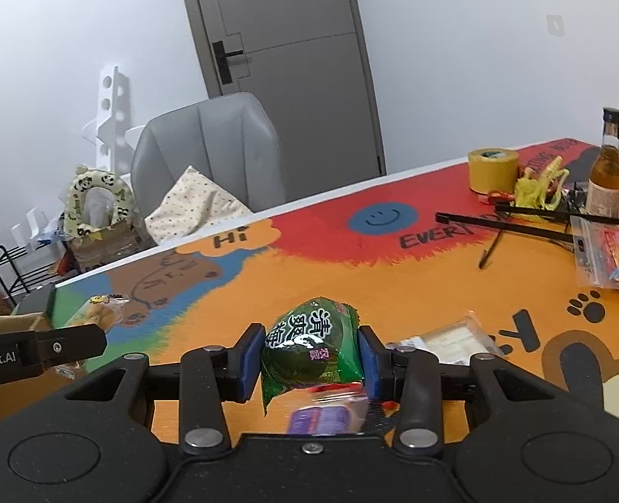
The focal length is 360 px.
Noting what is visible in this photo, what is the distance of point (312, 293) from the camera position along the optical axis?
38.0cm

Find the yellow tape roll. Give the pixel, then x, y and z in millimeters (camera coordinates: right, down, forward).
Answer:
[493, 171], at (258, -111, 459)

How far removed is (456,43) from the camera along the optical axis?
3.322 feet

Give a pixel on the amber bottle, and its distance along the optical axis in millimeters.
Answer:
(606, 171), 326 millimeters

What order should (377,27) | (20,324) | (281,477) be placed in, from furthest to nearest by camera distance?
(377,27), (20,324), (281,477)

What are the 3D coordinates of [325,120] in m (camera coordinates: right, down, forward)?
(0.089, -0.726, 1.943)

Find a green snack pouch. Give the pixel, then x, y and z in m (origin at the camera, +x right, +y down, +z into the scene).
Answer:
(314,350), at (0.002, 0.033, 0.121)

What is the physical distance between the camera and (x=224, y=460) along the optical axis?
0.171 ft

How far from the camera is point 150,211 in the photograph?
1.023 m

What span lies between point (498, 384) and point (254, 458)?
0.058 metres

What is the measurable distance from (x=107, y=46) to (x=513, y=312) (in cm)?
204.0

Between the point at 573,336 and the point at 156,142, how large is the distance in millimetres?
1120

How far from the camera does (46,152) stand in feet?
5.329

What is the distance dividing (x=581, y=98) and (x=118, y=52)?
196.5 cm

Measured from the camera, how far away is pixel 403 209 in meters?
0.498

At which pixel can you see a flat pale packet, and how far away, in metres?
(444, 340), 0.249 metres

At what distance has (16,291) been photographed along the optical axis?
1877 millimetres

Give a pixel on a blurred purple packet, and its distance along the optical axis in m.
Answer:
(327,416), 0.216 m

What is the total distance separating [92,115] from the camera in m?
1.616

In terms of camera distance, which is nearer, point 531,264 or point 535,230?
point 531,264

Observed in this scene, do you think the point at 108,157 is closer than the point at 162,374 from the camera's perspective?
No

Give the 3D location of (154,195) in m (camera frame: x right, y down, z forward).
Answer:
(-0.467, -0.166, 1.024)
